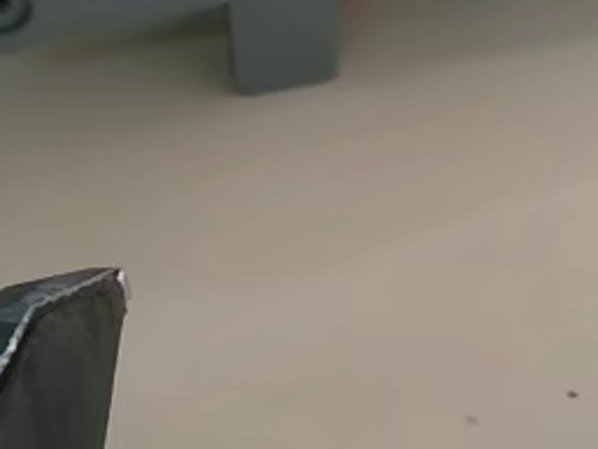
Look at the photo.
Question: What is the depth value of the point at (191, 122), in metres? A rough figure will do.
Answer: It's roughly 0.34 metres from the lens.

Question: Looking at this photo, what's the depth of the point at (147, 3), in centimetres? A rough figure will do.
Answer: That's 30 centimetres.

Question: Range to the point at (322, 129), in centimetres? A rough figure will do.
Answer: That's 34 centimetres.

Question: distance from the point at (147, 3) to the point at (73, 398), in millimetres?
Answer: It comes to 236 millimetres.

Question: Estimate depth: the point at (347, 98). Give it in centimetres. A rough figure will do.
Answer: 35 centimetres.

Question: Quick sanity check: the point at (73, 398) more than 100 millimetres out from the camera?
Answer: no

